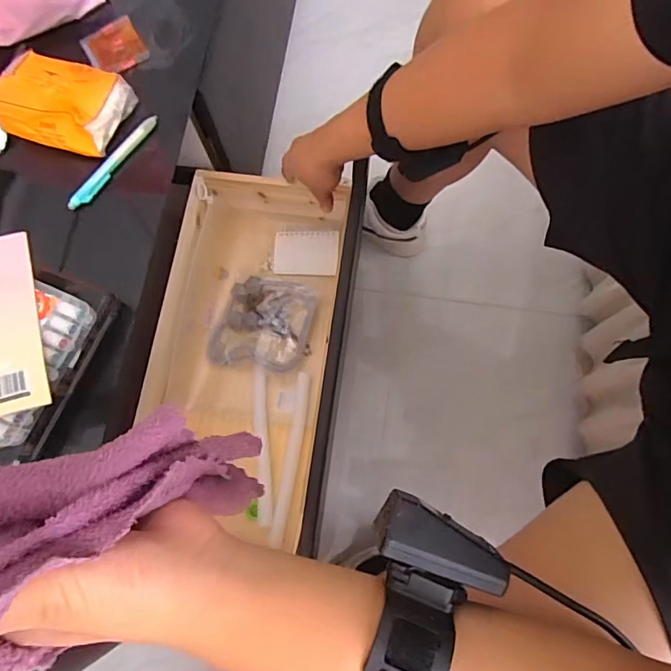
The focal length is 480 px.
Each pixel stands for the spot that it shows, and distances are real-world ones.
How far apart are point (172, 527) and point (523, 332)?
78.7 cm

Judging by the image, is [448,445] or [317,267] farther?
[448,445]

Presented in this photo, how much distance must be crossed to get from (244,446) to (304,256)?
483mm

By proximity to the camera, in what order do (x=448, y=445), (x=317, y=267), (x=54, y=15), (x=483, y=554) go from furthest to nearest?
1. (x=448, y=445)
2. (x=317, y=267)
3. (x=54, y=15)
4. (x=483, y=554)

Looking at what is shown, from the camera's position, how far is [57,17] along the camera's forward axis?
589 mm

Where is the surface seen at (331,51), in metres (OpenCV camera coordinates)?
(-0.008, -0.625, 1.093)

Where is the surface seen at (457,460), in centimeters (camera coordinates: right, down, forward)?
(22.0, 22.7, 85.3)

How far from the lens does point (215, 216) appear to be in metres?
0.76

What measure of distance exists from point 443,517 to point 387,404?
2.103 ft

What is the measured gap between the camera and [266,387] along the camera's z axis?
71.1 centimetres

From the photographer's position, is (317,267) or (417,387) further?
(417,387)

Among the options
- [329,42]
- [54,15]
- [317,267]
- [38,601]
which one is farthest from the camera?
[329,42]

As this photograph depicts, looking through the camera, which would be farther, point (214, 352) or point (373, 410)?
point (373, 410)

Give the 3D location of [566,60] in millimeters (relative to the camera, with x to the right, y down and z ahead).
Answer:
(152, -179, 321)

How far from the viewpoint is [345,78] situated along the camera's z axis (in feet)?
3.64

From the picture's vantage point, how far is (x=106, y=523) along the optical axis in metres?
0.20

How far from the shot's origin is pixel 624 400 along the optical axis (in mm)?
672

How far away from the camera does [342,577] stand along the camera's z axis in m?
0.24

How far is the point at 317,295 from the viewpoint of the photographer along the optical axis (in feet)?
2.38

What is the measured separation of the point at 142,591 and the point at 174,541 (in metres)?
0.03

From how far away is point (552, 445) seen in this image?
0.82 m

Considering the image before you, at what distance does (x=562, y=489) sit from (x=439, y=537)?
0.855 feet

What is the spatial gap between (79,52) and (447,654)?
0.74m
